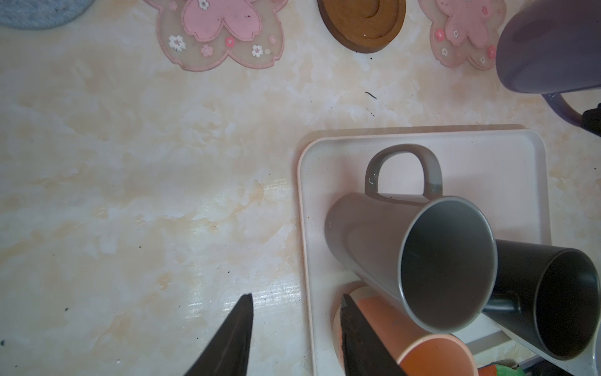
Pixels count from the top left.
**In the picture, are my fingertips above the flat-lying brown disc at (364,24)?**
No.

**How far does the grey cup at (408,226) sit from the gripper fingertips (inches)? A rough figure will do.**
About 3 inches from the grey cup at (408,226).

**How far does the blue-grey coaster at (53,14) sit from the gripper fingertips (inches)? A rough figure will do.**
About 11 inches from the blue-grey coaster at (53,14).

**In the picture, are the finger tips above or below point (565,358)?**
In the picture, the finger tips are above point (565,358).

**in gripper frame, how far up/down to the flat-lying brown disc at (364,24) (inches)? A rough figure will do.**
For the arm to point straight at the flat-lying brown disc at (364,24), its up/down shift in the tool frame is 5 inches up.

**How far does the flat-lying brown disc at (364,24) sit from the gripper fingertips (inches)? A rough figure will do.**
About 11 inches from the flat-lying brown disc at (364,24).

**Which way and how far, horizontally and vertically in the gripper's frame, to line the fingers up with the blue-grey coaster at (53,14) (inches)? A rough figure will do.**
In the gripper's frame, pointing the fingers straight at the blue-grey coaster at (53,14) calls for a shift of 8 inches left and 5 inches up.

